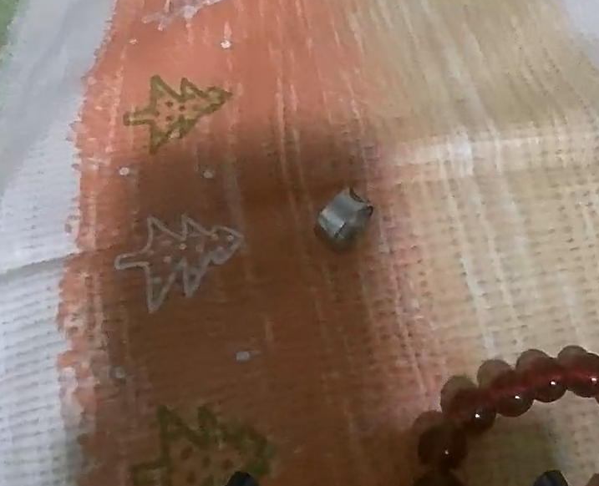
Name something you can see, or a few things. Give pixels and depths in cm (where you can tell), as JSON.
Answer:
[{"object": "red bead bracelet", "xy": [522, 456]}, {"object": "silver ring", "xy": [344, 220]}, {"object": "striped patterned cloth", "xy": [472, 155], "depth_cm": 16.7}]

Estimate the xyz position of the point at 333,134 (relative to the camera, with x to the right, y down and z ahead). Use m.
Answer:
(0.011, -0.038, 0.178)

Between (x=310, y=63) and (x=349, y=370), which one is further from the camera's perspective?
(x=310, y=63)

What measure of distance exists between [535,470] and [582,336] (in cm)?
4.4

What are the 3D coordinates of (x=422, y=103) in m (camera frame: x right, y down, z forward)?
(0.042, -0.052, 0.180)

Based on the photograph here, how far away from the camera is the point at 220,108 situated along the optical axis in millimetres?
191

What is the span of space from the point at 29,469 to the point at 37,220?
3.56 inches

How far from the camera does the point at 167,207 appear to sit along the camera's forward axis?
0.568 feet

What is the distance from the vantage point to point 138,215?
173 mm

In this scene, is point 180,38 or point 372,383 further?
point 180,38

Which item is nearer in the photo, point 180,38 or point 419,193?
point 419,193

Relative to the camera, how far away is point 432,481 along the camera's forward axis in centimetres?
11.9

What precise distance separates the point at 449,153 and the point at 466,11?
0.083m

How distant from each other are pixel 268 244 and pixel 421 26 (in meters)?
0.116

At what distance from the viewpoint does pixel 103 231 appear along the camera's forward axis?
0.565 feet

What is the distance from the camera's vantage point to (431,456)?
0.405 ft

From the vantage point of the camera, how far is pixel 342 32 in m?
0.203

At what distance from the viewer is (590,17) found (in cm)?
19.7
